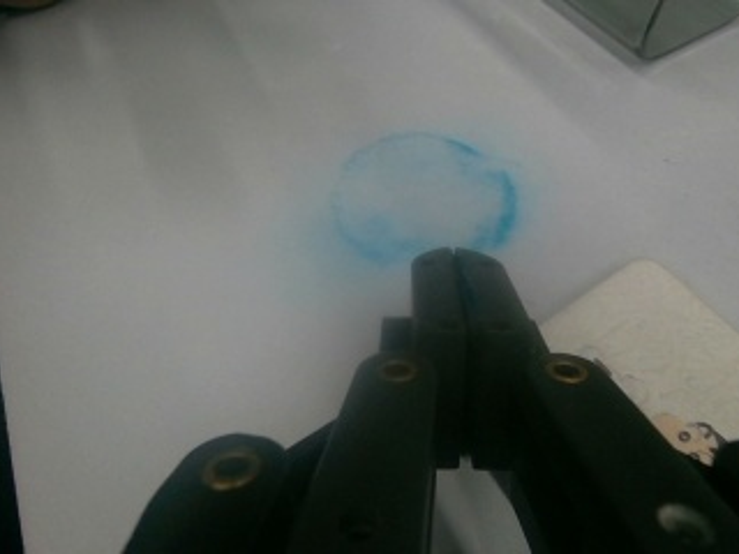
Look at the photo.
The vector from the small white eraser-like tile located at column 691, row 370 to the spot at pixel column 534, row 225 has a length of 49 millimeters.
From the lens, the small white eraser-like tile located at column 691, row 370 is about 102 millimeters away.
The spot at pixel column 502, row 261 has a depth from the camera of 120 millimeters.
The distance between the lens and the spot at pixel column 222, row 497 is 55 millimeters.
